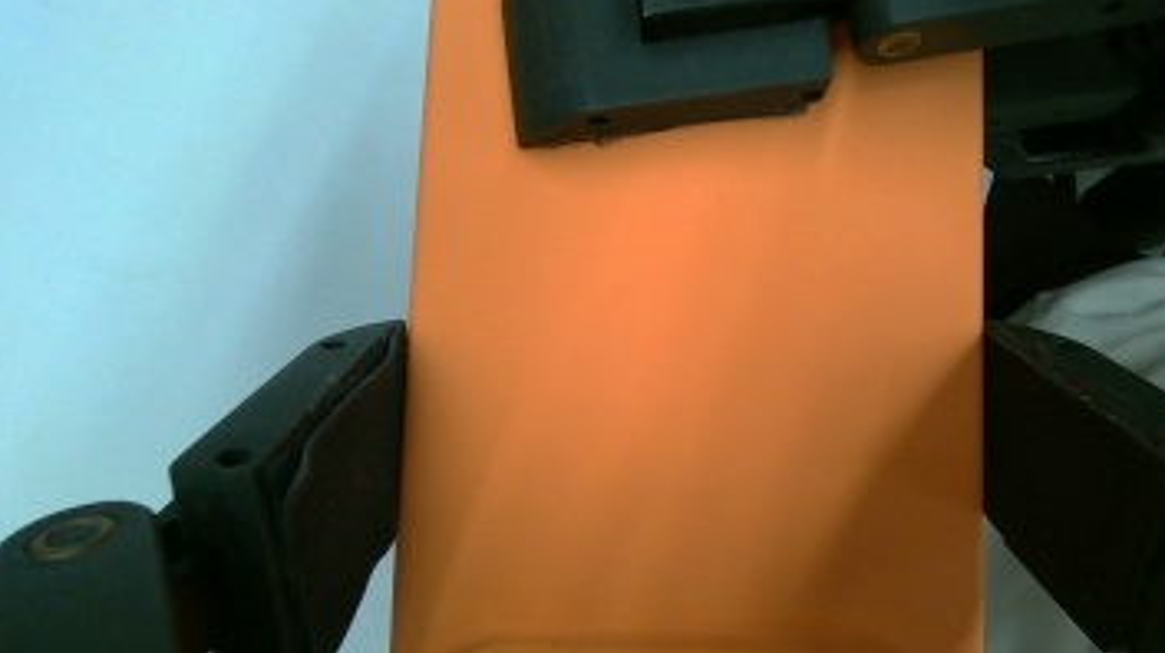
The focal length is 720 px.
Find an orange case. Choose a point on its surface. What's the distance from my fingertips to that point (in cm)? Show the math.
Where the fingertips would meet: at (707, 375), depth ≈ 11.2 cm
Orange case: at (688, 506), depth ≈ 8.3 cm
Forward = object depth - fingertip depth = 8.3 - 11.2 = -2.9 cm
Right of the fingertips ≈ -0.5 cm
Down from the fingertips ≈ 1.5 cm
Total distance = √(forward² + right² + down²) = √((-2.9)² + (-0.5)² + 1.5²) = 3.3 cm
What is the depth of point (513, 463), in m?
0.08
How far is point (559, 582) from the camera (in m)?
0.08
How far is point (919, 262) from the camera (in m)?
0.09
